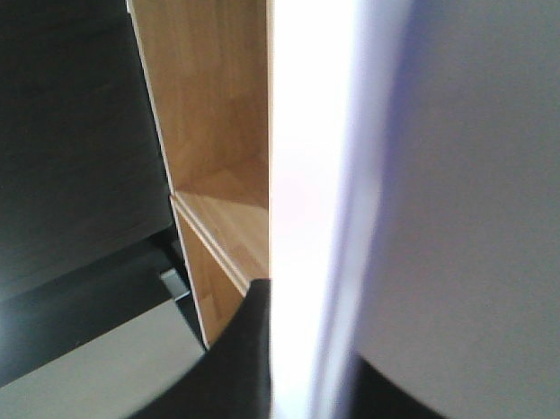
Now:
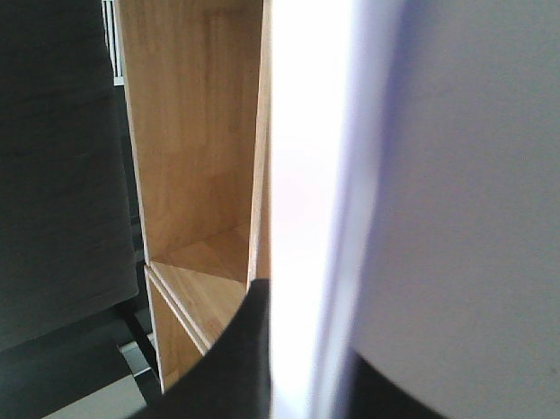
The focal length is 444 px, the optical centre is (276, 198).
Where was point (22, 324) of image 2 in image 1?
[66, 255]
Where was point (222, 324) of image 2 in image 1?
[250, 250]
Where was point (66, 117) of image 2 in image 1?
[82, 48]
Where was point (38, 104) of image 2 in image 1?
[52, 35]
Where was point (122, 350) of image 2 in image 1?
[163, 276]
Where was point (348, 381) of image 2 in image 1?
on the gripper
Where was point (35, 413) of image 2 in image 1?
[88, 335]
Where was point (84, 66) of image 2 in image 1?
out of view
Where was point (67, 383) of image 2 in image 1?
[115, 308]
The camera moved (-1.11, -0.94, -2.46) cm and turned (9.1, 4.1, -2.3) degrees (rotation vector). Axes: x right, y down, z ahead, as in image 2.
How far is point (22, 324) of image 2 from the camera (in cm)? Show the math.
Match in image 1: (66, 255)
Lens distortion: small
Corrected for the turn = (66, 255) rotated by (-9.1, -4.1, 2.3) degrees = (14, 323)
Shift in x = 14 − 22 = -8 px, too small to triangulate
Estimated depth ≈ 125.7 cm
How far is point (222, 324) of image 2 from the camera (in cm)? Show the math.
Match in image 1: (250, 250)
Lens distortion: small
Corrected for the turn = (250, 250) rotated by (-9.1, -4.1, 2.3) degrees = (213, 322)
Shift in x = 213 − 222 = -9 px, too small to triangulate
Estimated depth ≈ 59.2 cm
